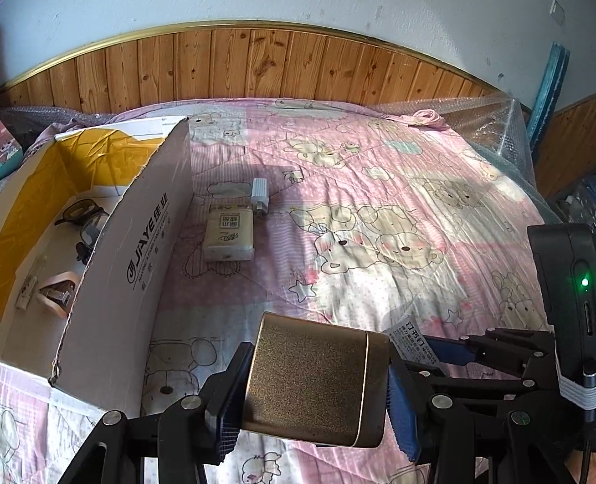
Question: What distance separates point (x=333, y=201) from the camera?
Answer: approximately 40.7 cm

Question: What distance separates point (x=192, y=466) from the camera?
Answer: approximately 4.6 cm

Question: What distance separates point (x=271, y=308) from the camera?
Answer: approximately 26.9 cm

